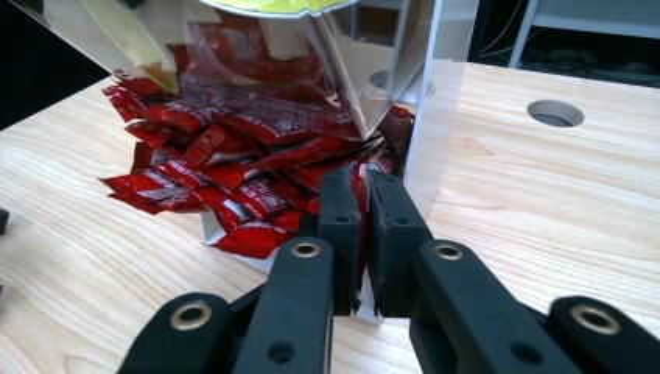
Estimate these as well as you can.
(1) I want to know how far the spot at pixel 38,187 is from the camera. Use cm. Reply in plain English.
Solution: Maybe 31.3 centimeters.
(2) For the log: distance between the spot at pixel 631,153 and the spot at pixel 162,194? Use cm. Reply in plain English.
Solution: Best guess: 35.6 centimeters.
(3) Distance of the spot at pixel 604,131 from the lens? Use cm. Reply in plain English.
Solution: That's 30.6 centimeters.
